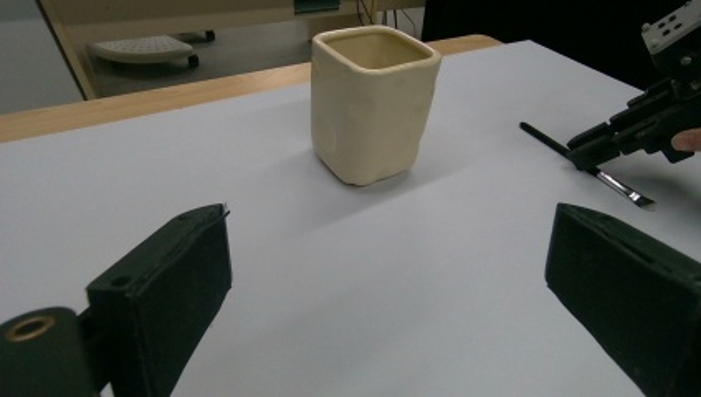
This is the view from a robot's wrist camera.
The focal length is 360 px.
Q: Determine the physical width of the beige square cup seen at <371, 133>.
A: about 9.7 cm
